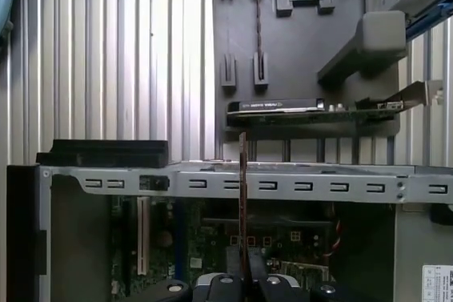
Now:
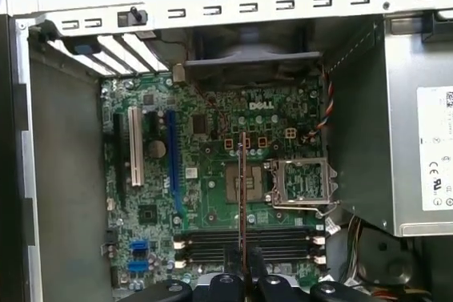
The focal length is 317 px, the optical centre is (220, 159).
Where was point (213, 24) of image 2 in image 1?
[233, 197]
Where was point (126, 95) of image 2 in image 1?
hidden
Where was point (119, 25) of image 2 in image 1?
[140, 188]
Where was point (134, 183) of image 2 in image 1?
[139, 272]
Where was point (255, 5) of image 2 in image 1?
[275, 183]
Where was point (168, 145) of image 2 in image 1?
[175, 236]
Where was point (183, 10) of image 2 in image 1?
[204, 181]
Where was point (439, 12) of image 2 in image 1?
[449, 206]
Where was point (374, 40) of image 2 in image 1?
[385, 205]
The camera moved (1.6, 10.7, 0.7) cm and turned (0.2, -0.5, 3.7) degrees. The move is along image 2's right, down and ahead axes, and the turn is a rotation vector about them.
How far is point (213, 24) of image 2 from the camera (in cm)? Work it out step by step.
Same point in image 1: (233, 197)
Lens distortion: small
Without the rotation = (233, 197) rotated by (-0.2, 0.5, -3.7) degrees = (238, 197)
Parallax in y = 197 - 24 = 173 px
Pixels from centre = 197 - 159 = 38 px
Depth = (focal length × move down - pixels from centre × move ahead) / parallax = (317 × 10.7 - 38 × 0.7) / 173 = (3391.9 - 26.6) / 173 = 3365.3 / 173 = 19.5 cm
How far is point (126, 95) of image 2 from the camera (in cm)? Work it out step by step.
Same point in image 1: hidden, so can't triangulate
Depth ≈ 35.8 cm
